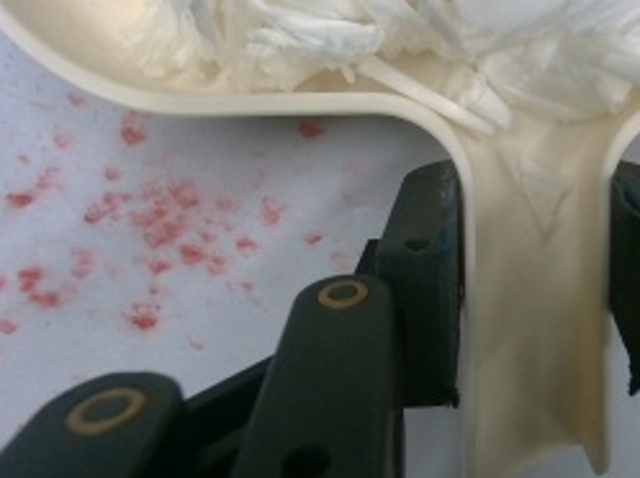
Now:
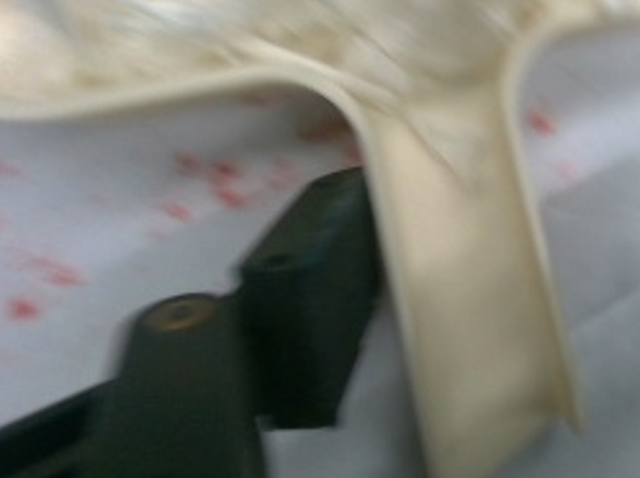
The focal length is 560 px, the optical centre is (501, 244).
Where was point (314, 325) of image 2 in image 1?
on the gripper
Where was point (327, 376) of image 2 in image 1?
on the gripper
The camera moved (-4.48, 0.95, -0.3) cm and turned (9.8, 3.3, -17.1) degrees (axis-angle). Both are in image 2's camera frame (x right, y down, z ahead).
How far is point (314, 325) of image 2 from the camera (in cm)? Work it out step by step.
In image 1: it moves with the camera, so can't triangulate
Depth ~ 6.9 cm
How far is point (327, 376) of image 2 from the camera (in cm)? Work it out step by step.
In image 1: it moves with the camera, so can't triangulate
Depth ~ 7.2 cm
